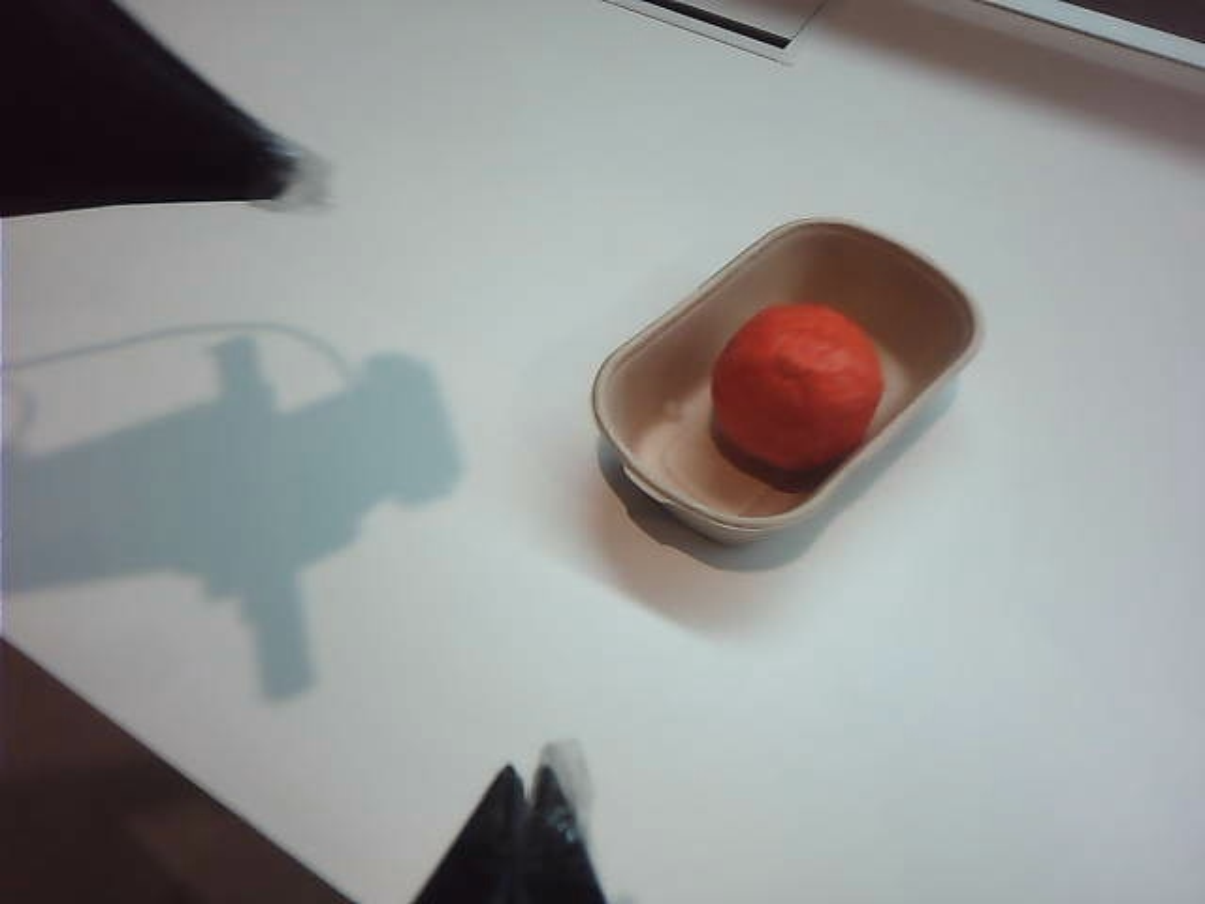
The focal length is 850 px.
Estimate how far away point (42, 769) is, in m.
0.321
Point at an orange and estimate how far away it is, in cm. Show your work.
Position in the image: (797, 377)
Edge pixels: (759, 461), (834, 311)
Span in pixels = √((834 - 759)² + (461 - 311)²) = 168 px
Physical span ≈ 7.1 cm
Distance = focal length · physical span / span in pixels = 850 · 7.1 / 168 = 35.9 cm
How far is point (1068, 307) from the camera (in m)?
0.468
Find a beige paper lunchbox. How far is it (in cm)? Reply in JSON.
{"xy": [923, 324], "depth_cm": 42.1}
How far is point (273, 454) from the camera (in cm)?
40.2
